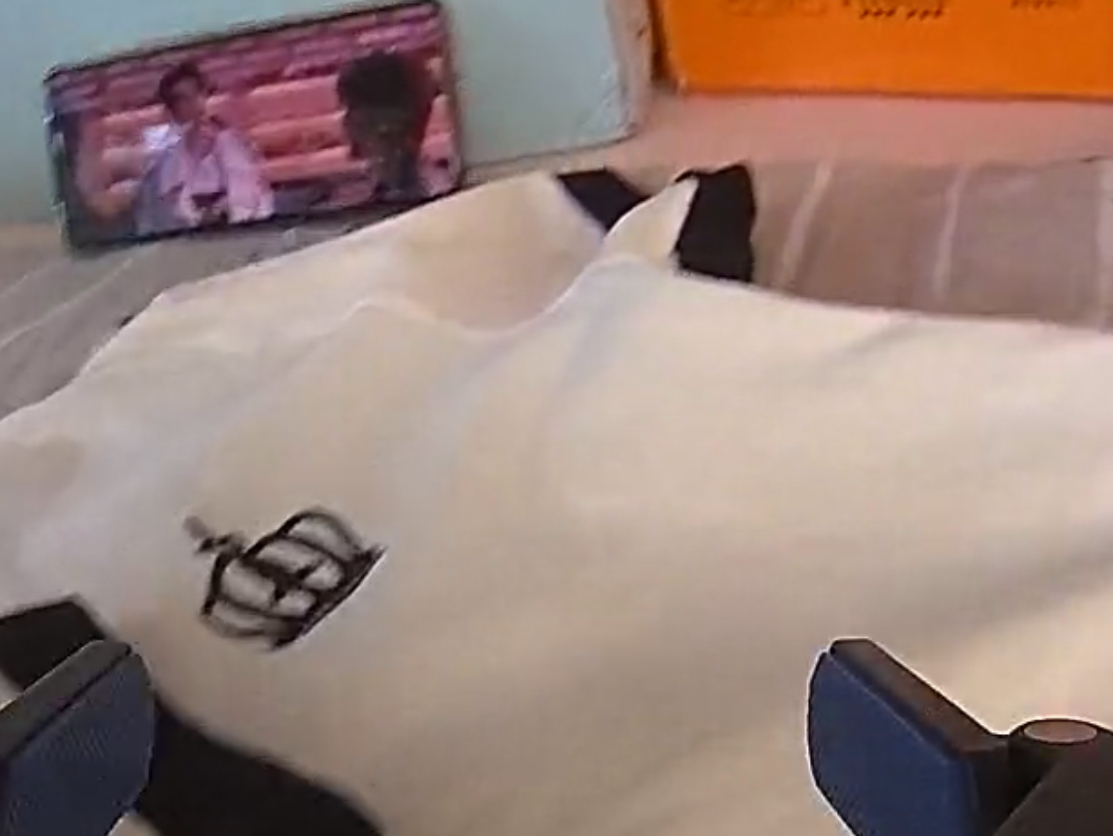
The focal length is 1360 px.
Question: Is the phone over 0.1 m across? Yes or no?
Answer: no

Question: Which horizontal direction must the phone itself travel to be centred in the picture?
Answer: right

